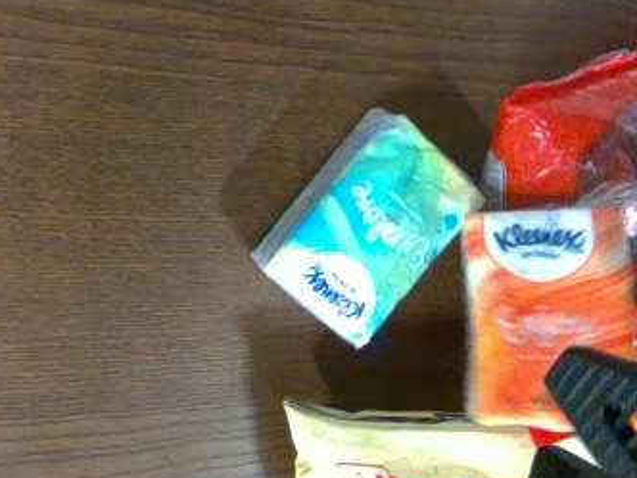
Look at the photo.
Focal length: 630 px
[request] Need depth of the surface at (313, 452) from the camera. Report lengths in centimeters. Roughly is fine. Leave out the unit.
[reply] 24
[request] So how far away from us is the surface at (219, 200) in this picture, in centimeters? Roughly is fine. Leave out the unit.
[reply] 24
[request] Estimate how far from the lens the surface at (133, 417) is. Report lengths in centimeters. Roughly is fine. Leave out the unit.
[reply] 25
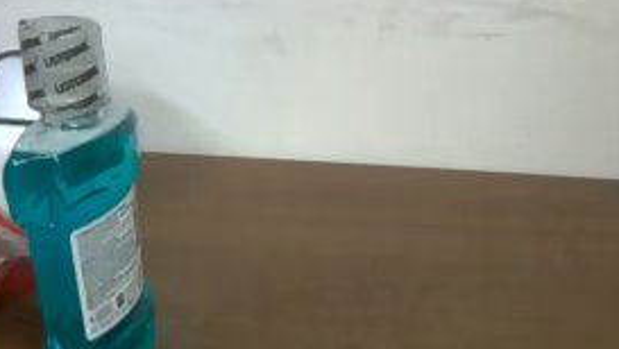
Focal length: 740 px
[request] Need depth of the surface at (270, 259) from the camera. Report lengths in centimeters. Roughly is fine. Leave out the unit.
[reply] 49
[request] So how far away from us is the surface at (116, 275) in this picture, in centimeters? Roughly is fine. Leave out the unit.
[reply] 34
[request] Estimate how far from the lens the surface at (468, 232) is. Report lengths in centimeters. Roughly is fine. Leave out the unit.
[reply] 53
